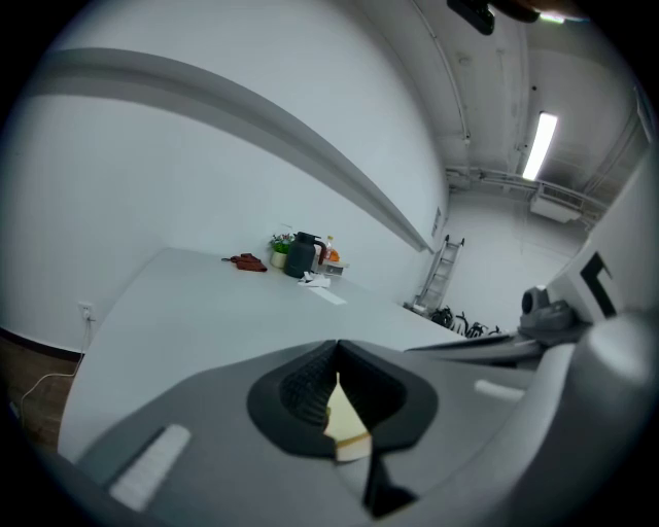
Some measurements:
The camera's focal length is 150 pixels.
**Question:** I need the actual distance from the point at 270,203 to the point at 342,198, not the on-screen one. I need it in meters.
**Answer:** 0.516 meters

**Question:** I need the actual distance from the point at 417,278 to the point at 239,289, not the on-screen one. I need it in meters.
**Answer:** 3.149 meters

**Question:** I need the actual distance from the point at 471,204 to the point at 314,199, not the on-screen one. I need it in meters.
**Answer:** 3.738 meters

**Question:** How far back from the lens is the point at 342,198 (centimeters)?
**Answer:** 102.6 centimeters

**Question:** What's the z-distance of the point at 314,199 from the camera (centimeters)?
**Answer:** 87.9 centimeters

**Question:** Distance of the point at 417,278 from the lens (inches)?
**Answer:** 112.0 inches

